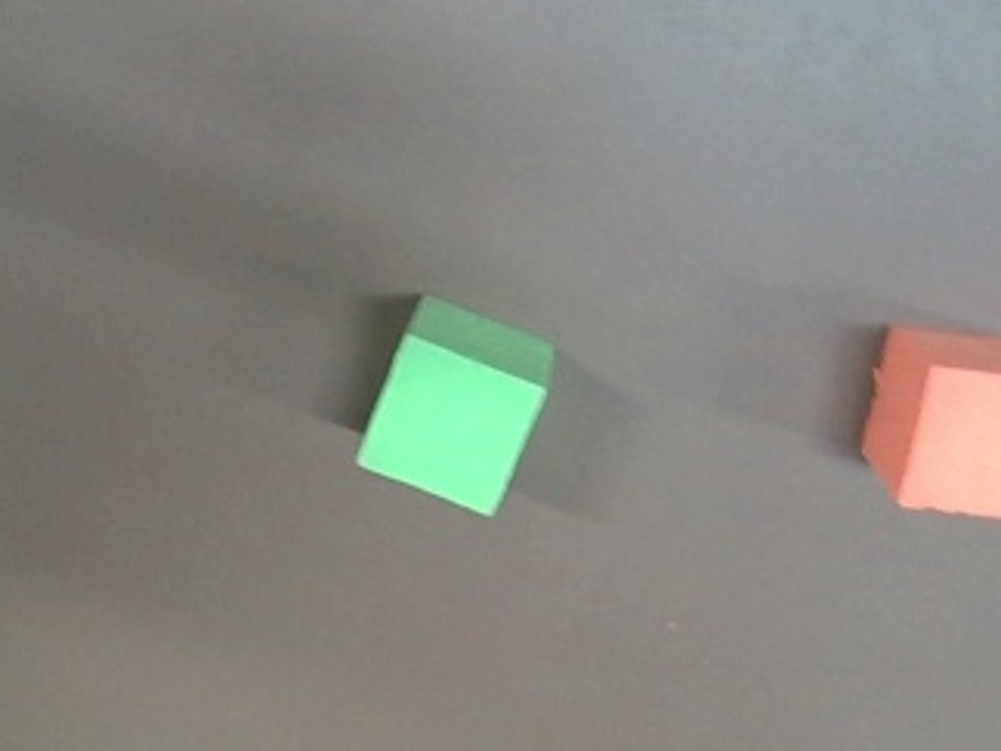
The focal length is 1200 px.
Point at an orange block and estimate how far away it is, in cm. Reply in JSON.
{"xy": [977, 418], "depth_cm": 45.3}
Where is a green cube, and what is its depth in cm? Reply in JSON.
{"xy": [461, 397], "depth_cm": 46.9}
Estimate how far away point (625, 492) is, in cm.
53.9
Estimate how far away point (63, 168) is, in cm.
50.7
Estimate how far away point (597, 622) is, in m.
0.561
